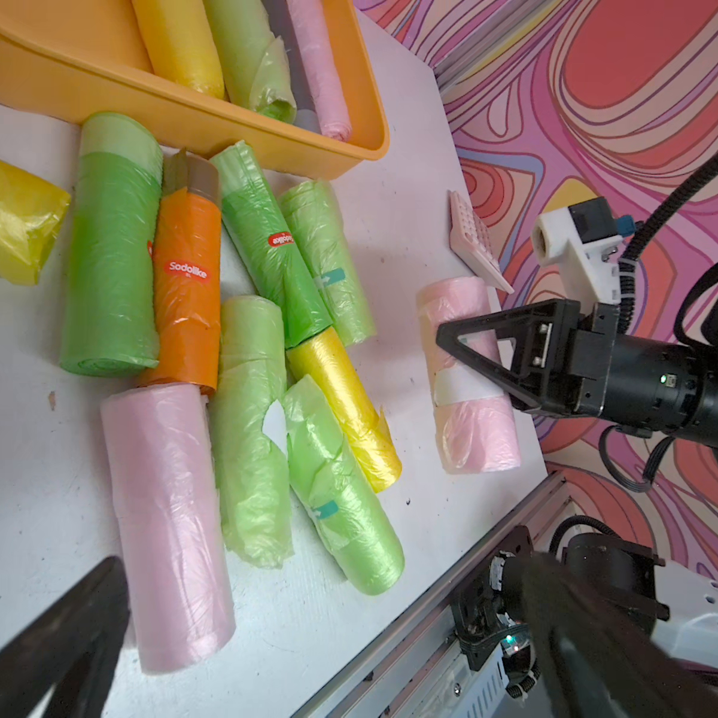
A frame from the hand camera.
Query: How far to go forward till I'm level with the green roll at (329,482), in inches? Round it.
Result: 6 inches
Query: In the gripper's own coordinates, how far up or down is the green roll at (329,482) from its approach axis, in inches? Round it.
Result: 4 inches down
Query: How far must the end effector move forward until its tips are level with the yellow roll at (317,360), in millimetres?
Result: 211 millimetres
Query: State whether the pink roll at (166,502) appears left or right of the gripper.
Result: left
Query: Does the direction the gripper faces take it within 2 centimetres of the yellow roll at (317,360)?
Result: no
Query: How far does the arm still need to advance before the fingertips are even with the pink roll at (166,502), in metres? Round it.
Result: 0.08 metres
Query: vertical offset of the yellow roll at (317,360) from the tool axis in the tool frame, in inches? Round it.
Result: 2 inches down
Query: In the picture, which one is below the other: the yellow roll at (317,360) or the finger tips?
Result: the finger tips
